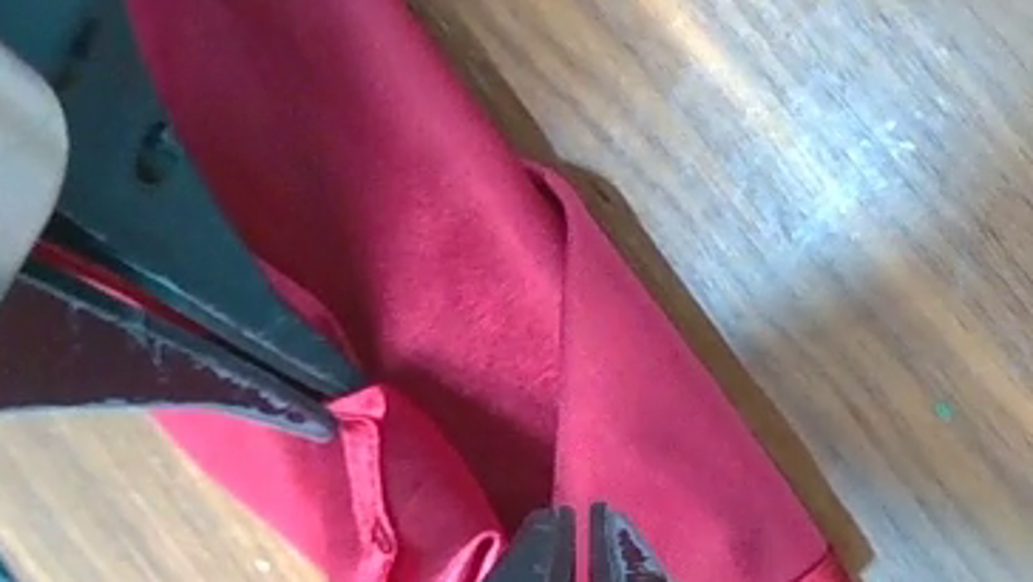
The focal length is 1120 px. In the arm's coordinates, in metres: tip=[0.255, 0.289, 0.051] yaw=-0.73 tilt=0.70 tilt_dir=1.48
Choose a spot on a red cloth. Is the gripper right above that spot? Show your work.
Red cloth: pixel (537, 381)
Where the gripper would land: (665, 457)
Offset right in the image ≈ -0.027 m
Offset up in the image ≈ 0.006 m
Image right, in the arm's axes = (cos(yaw), sin(yaw)) = (cos(-0.73), sin(-0.73)) = (0.745, -0.667)
Image up, in the arm's axes = (-sin(yaw), cos(yaw)) = (0.667, 0.745)
Move = offset right · image right + offset up · image up = -0.027 · (0.745, -0.667) + 0.006 · (0.667, 0.745) = (-0.016, 0.022) m
New position = tip + move = (0.255, 0.289) + (-0.016, 0.022) = (0.239, 0.311) m
Length of the move = √((-0.016)² + 0.022²) = 0.027 m
Lined up (within 0.02 m)? 0.027 ≥ 0.02, so no
